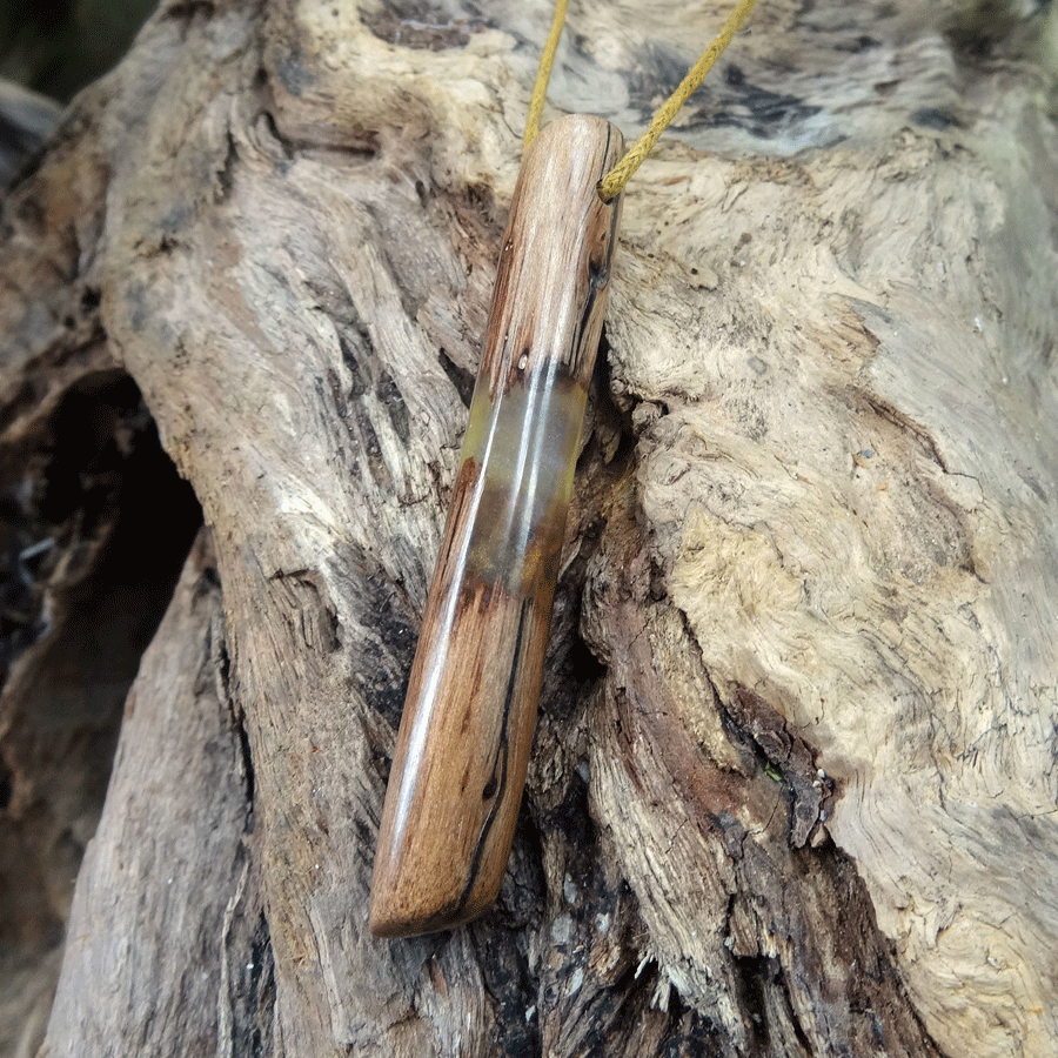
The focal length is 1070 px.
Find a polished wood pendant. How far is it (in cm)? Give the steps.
Position in the image: (500, 544)
Edge pixels: (417, 932), (582, 115)
Size in pixels = √((582 - 417)² + (932 - 115)²) = 833 px
Actual size ≈ 6.8 cm
Distance from the camera = focal length × actual size / size in pixels = 1070 × 6.8 / 833 = 8.7 cm
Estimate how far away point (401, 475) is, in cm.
10.0
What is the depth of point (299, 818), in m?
0.09
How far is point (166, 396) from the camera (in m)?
0.11
